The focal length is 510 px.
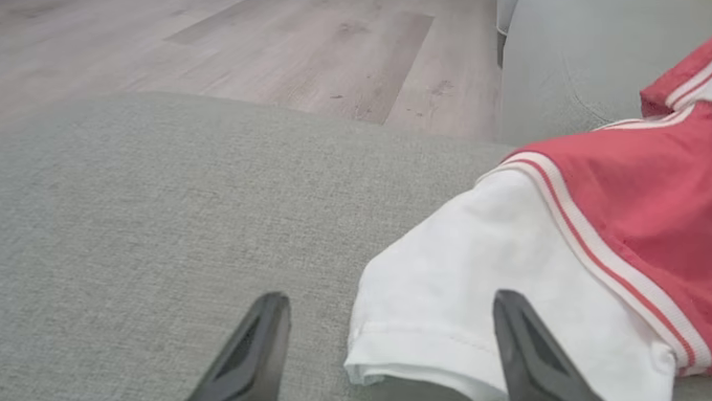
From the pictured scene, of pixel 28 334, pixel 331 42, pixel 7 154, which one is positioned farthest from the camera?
pixel 331 42

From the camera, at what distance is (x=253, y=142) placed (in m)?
0.338

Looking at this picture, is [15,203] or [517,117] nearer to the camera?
[15,203]

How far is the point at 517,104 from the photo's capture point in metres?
0.866

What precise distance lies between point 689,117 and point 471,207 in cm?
14.2

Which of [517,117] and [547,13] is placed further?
[547,13]

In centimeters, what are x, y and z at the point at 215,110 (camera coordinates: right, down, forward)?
(-10.1, -6.4, 38.9)

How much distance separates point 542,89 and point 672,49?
0.194 meters

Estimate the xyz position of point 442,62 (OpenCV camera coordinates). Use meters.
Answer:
(0.290, -0.453, 1.749)

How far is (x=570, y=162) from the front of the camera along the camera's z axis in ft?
0.728

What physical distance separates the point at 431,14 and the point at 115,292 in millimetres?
2258

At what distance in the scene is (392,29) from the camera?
2.001 m

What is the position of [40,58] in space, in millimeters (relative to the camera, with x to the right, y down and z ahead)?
(-810, -363, 1408)

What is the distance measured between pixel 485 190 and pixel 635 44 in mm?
661

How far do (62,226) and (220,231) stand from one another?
0.073 metres

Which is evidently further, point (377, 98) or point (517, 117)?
point (377, 98)

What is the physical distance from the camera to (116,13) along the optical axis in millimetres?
1782

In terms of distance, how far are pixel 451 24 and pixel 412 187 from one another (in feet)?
6.633

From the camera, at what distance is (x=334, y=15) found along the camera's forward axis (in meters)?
2.075

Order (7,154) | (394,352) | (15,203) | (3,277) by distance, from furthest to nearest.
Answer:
(7,154) → (15,203) → (3,277) → (394,352)

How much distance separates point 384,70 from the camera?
1.611 metres

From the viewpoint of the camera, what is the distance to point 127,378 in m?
0.171

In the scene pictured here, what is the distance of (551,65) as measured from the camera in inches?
29.72
